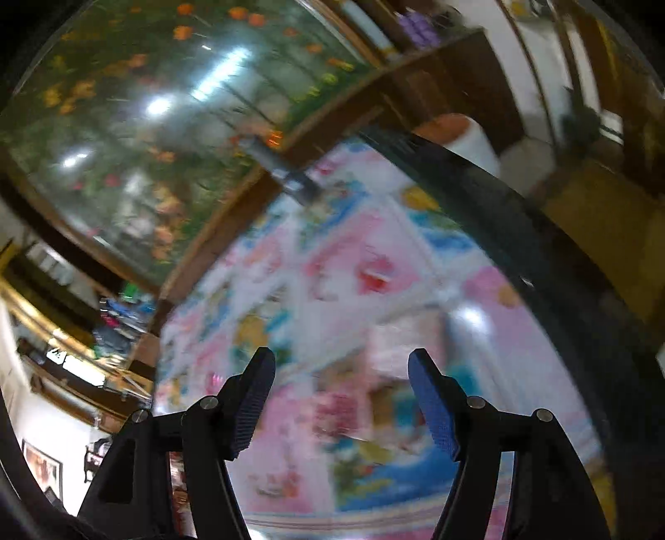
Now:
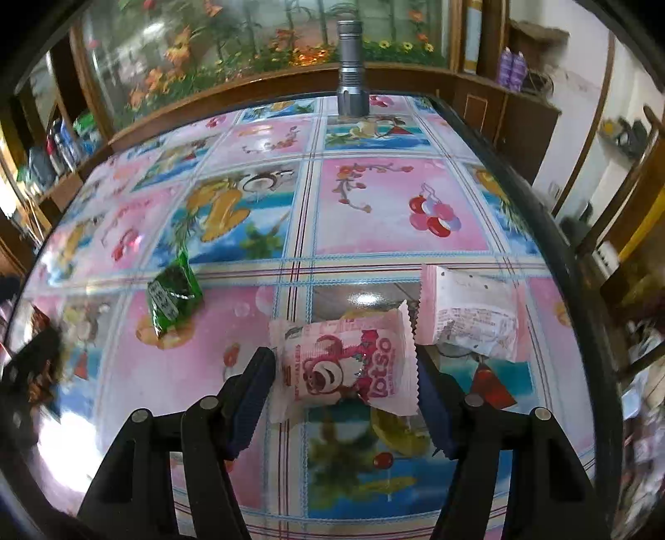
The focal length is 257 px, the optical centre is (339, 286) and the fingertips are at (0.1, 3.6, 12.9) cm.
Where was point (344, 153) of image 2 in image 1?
[312, 248]
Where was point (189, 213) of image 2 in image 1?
[239, 349]
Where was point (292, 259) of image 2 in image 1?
[299, 359]
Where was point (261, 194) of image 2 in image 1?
[273, 317]
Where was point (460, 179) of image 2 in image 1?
[392, 216]
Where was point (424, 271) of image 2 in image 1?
[367, 334]
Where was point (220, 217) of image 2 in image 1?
[256, 345]
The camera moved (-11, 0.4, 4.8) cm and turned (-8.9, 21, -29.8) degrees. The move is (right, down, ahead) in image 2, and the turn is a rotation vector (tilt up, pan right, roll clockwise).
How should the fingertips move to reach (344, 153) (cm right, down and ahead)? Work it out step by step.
Match in image 1: (312, 248)
Lens distortion: large, but it mostly cancels out here
Corrected for the turn = (312, 248) rotated by (8.9, -21, 29.8) degrees = (248, 165)
Disparity in x = 248 - 344 = -96 px
Pixels from centre = 248 - 339 = -91 px
Depth = (focal length * move right - pixels from centre * move ahead) / disparity = (257 * (-11) - (-91) * 4.8) / (-96) = (-2827 - (-436.8)) / (-96) = -2390.2 / (-96) = 24.9 cm
Right of the camera: about 0.5 cm
Down from the camera: about -14.3 cm
From the fingertips = (right, down, depth) - fingertips = (0.5, -14.3, 24.9) - (0.1, 3.6, 12.9) = (0.4, -17.9, 12.0) cm
Is that point where the fingertips would close? no
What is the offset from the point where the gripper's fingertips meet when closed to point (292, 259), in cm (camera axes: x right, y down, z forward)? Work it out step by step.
Match in image 1: (299, 359)
Lens distortion: small
Corrected for the turn = (299, 359) rotated by (8.9, -21, 29.8) degrees = (172, 267)
Disparity in x = 172 - 292 = -120 px
Pixels from centre = 172 - 339 = -167 px
Depth = (focal length * move right - pixels from centre * move ahead) / disparity = (257 * (-11) - (-167) * 4.8) / (-120) = (-2827 - (-801.6)) / (-120) = -2025.4 / (-120) = 16.9 cm
Right of the camera = (x - centre x) * depth / focal length = (292 - 339) * 16.9 / 257 = -3.1 cm
Down from the camera = (y - centre y) * depth / focal length = (259 - 286) * 16.9 / 257 = -1.8 cm
From the fingertips = (right, down, depth) - fingertips = (-3.1, -1.8, 16.9) - (0.1, 3.6, 12.9) = (-3.2, -5.4, 4.0) cm
Is that point where the fingertips would close? no
